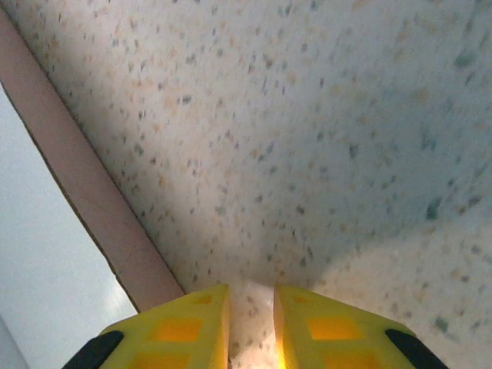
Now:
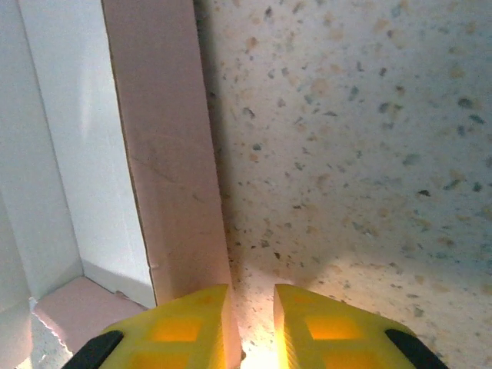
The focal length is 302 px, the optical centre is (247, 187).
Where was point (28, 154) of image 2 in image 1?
out of view
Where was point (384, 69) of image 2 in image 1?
[210, 270]
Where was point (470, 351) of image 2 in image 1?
out of view
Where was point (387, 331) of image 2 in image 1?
on the gripper
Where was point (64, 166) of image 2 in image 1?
out of view
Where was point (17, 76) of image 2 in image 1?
out of view
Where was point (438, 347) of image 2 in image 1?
out of view
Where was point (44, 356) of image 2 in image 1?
out of view
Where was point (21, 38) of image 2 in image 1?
out of view
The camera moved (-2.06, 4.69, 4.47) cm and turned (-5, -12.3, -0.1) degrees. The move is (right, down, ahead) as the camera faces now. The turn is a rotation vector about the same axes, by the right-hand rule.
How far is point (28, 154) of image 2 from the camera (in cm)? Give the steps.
Same point in image 1: out of view, so can't triangulate
Estimated depth ≈ 15.2 cm
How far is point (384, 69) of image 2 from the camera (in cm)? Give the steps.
Same point in image 1: (210, 270)
Lens distortion: small
With the camera's turn undone = (210, 270) rotated by (5, 12.3, 0.1) degrees = (275, 242)
Shift in y = 242 − 69 = 173 px
Pixels from centre = 242 − 187 = 55 px
Depth = (focal length × move down − pixels from centre × move ahead) ÷ shift = (302 × 4.69 − 55 × 4.47) ÷ 173 = (1416.38 − 245.85) ÷ 173 = 1170.53 ÷ 173 = 6.8 cm
